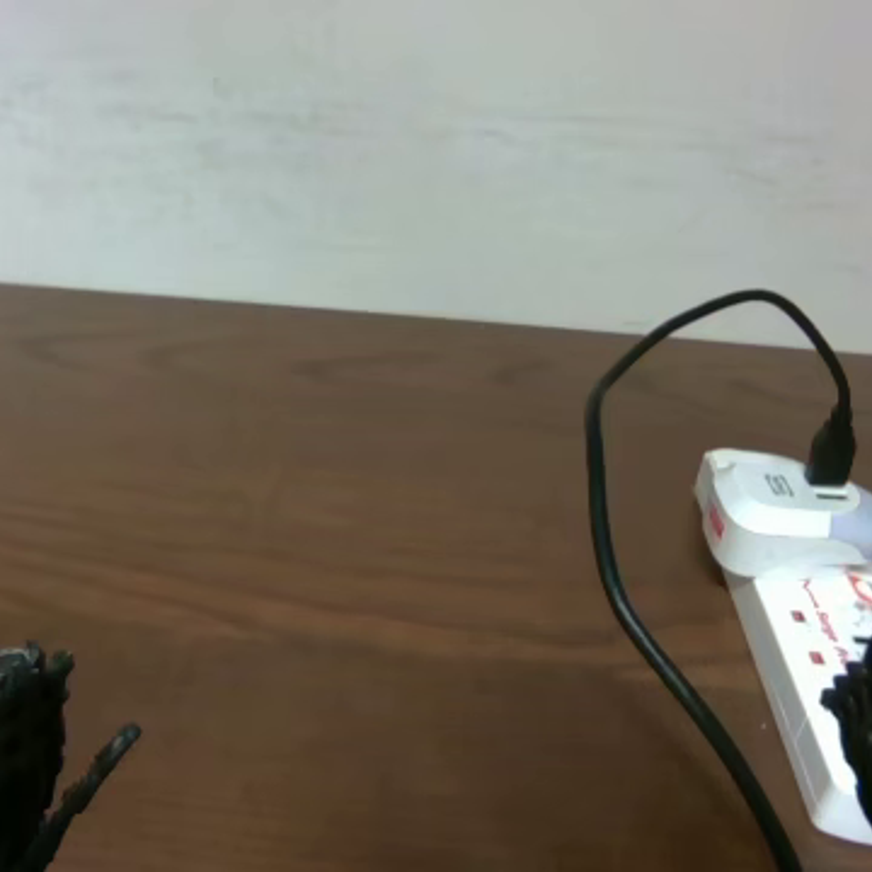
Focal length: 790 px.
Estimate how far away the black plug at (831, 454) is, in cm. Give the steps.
Physical span ≈ 3.4 cm
Endpoints: (825, 485), (841, 407)
Apparent span = √((841 - 825)² + (485 - 407)²) = 80 px
Depth = focal length · physical span / apparent span = 790 · 3.4 / 80 = 33.6 cm
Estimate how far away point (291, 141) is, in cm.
55.4
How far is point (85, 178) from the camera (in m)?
0.576
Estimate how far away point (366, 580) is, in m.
0.357
